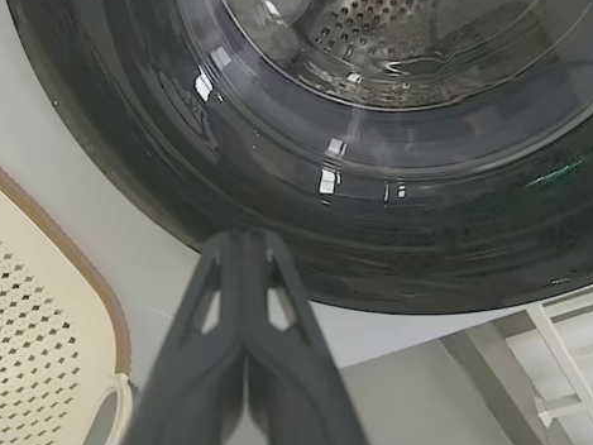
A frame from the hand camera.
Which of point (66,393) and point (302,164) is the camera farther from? point (66,393)
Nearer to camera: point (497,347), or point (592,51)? point (592,51)
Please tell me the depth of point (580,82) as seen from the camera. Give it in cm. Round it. 36 centimeters
